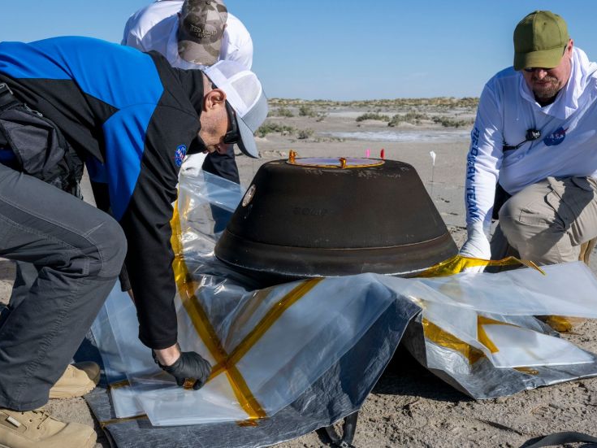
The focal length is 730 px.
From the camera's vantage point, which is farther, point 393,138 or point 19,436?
point 393,138

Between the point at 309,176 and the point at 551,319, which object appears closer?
the point at 309,176

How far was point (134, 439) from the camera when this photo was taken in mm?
2710

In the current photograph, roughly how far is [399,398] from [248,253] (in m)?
0.93

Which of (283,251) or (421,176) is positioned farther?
(421,176)

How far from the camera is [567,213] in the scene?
13.1 ft

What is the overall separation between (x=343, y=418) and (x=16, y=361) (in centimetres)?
121

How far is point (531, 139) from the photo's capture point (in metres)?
4.06

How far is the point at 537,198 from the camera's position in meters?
4.03

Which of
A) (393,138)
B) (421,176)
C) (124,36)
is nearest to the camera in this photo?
(124,36)

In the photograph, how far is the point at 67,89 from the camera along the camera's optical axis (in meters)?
2.43

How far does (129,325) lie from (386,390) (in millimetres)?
1279

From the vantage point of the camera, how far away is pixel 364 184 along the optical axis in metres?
3.24

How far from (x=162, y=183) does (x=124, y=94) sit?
0.31 m

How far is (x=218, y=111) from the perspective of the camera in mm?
2622

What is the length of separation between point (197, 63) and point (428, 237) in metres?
1.83

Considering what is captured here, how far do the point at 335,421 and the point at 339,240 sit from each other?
31.6 inches

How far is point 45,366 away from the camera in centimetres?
262

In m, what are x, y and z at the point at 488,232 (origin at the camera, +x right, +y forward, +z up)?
(1.07, 4.07, -0.05)

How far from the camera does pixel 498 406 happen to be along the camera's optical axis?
2991 mm

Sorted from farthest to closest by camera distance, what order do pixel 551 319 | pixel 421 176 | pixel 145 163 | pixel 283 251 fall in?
pixel 421 176 > pixel 551 319 > pixel 283 251 > pixel 145 163

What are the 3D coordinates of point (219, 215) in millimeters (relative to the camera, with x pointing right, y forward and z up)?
(-467, 4368, 48)

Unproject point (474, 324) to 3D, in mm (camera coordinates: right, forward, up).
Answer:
(680, 2803, -386)
